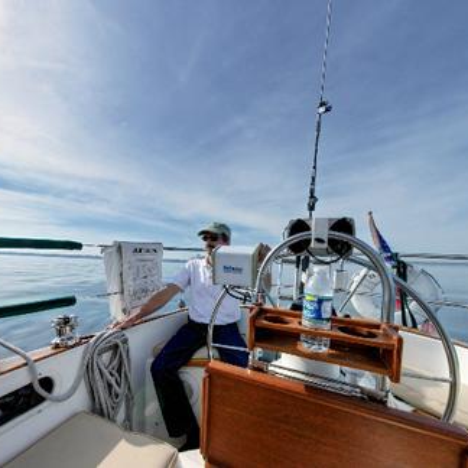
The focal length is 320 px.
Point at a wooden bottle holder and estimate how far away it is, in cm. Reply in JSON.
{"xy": [341, 340], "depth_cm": 72.8}
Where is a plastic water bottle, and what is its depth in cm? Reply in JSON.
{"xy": [317, 308], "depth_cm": 76.1}
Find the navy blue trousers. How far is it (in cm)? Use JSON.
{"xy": [178, 360], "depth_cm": 167.0}
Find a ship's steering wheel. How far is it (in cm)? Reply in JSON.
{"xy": [384, 302], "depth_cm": 79.9}
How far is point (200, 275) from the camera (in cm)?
198.1
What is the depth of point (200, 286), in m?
1.954
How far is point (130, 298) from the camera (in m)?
1.945
